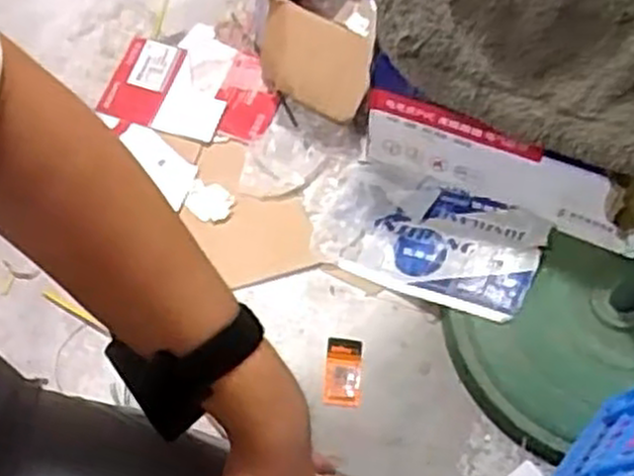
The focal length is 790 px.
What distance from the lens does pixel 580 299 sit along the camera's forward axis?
1128mm

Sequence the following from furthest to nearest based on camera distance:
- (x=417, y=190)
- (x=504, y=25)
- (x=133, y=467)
1. (x=417, y=190)
2. (x=504, y=25)
3. (x=133, y=467)

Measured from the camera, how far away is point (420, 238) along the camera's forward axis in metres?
1.20

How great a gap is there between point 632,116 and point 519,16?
0.17 metres

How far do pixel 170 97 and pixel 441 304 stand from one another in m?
0.55

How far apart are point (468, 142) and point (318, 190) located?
9.22 inches

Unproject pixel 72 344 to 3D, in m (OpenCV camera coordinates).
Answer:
(-0.349, 0.152, 1.089)

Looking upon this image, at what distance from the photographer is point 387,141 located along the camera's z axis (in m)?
1.25

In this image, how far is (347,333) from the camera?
1.16 m

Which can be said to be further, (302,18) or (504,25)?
(302,18)

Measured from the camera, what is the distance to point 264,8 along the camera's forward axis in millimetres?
1299

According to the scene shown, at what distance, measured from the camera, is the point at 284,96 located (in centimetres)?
129.5

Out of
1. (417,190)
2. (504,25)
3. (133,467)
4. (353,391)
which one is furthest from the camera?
(417,190)

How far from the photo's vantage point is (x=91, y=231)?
1.229ft

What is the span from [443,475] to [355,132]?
0.55m

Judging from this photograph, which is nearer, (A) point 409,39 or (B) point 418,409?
(A) point 409,39

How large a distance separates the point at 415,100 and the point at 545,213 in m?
0.25

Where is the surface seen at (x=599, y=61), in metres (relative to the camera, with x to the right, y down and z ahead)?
(0.317, -0.196, 0.963)

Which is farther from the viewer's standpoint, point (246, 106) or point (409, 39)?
point (246, 106)

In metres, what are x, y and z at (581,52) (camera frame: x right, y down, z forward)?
(0.298, -0.208, 0.967)

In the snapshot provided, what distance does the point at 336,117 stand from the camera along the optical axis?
1.24 metres

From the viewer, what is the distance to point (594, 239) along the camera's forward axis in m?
1.16

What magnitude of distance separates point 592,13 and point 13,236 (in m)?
0.76
